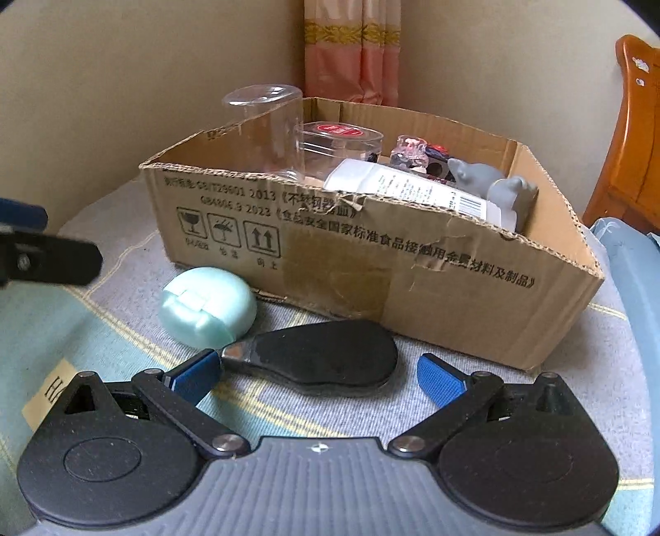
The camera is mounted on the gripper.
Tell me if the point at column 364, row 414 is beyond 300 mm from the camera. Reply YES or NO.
NO
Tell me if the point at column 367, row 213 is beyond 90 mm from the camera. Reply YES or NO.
YES
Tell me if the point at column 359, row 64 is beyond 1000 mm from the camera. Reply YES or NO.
NO
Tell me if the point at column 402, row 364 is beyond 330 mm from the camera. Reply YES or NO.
NO
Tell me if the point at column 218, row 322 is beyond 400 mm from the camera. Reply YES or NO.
NO
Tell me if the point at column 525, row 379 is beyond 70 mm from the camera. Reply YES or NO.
YES
